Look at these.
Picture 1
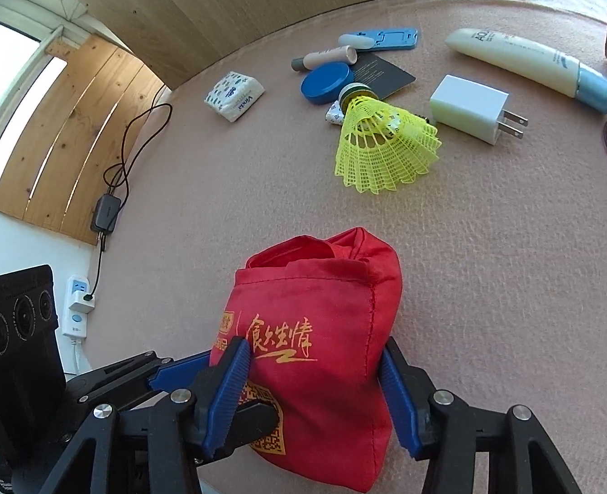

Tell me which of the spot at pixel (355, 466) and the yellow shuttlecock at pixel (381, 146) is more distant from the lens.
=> The yellow shuttlecock at pixel (381, 146)
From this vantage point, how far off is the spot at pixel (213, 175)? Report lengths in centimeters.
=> About 27.9cm
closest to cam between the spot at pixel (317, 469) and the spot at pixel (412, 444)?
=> The spot at pixel (412, 444)
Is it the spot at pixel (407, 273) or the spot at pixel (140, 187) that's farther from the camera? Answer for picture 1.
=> The spot at pixel (140, 187)
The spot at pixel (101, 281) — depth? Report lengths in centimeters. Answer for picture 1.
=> About 39.9cm
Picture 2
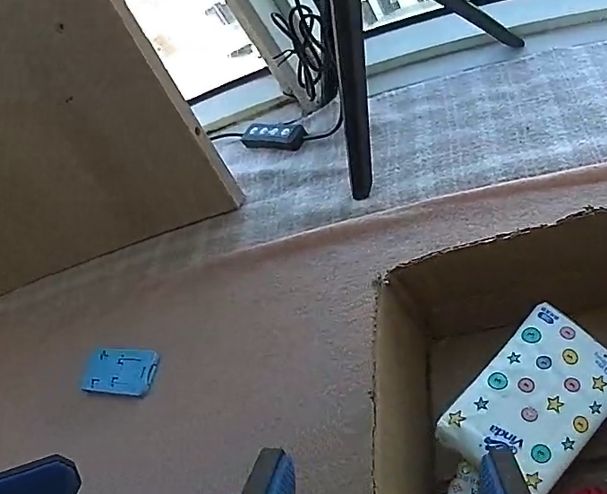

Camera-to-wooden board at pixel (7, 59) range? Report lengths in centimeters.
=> About 39.2cm
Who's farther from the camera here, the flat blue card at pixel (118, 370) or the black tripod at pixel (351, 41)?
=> The flat blue card
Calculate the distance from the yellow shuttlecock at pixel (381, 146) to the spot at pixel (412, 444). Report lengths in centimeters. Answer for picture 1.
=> About 14.6cm
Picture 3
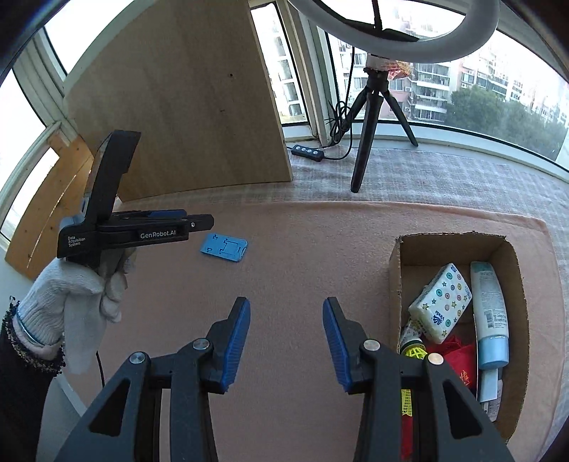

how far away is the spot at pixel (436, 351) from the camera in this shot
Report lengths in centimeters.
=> About 16.7cm
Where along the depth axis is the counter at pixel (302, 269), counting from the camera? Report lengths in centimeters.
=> About 28.7cm
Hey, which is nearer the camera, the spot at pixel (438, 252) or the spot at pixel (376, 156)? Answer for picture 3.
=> The spot at pixel (438, 252)
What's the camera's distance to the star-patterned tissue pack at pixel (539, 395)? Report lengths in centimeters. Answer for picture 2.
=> About 20.0cm
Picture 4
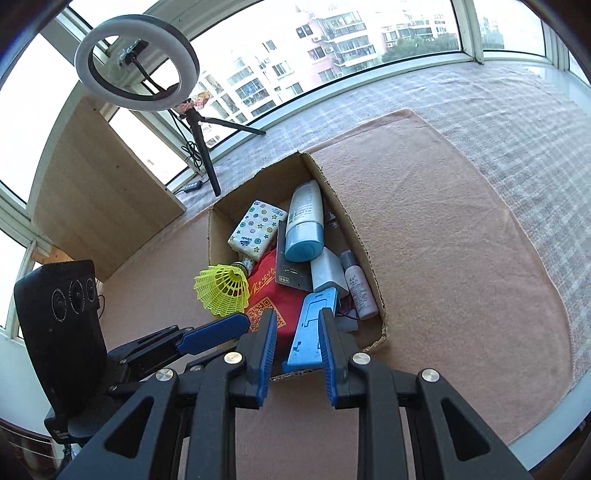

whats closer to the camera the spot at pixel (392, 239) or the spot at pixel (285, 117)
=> The spot at pixel (392, 239)
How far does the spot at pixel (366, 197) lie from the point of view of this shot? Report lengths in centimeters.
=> About 28.8cm
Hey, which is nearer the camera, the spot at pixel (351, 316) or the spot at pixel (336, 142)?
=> The spot at pixel (351, 316)
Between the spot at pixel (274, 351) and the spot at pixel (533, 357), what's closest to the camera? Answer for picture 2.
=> The spot at pixel (533, 357)
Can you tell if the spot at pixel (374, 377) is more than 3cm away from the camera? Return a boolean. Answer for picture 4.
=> True
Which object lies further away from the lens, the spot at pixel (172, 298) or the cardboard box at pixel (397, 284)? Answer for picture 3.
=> The spot at pixel (172, 298)
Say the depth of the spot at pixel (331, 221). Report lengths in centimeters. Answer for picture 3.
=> About 31.1cm
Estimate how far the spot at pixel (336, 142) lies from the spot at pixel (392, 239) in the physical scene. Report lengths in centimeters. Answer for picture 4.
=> About 22.0cm
